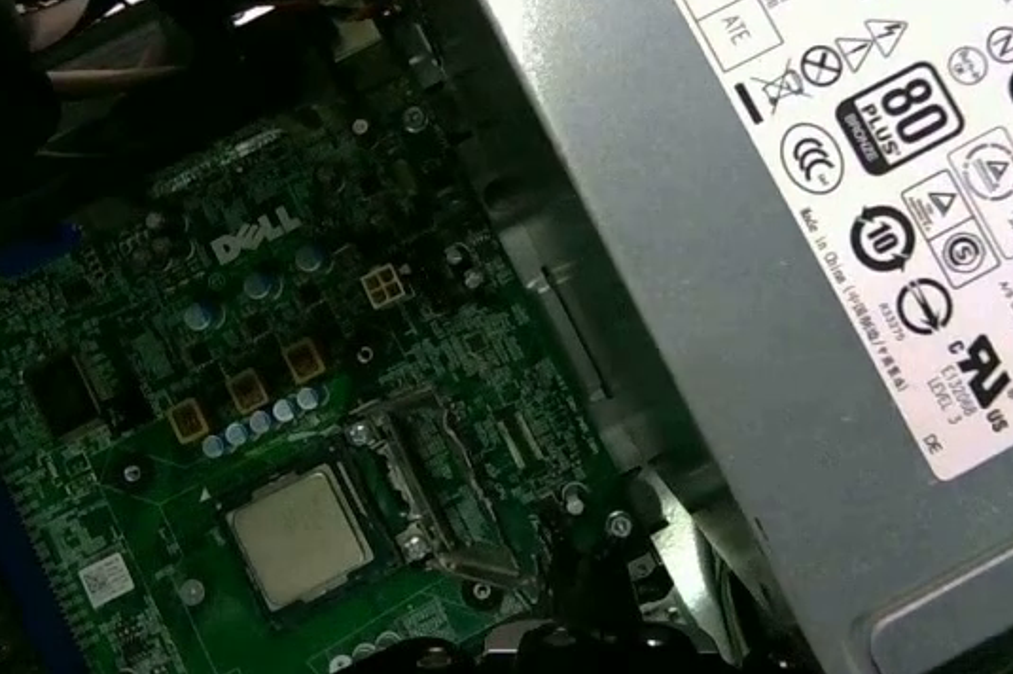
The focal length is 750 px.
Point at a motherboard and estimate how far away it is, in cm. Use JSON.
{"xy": [292, 442], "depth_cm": 21.6}
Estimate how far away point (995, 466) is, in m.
0.078
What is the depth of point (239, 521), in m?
0.209
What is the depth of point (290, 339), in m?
0.219
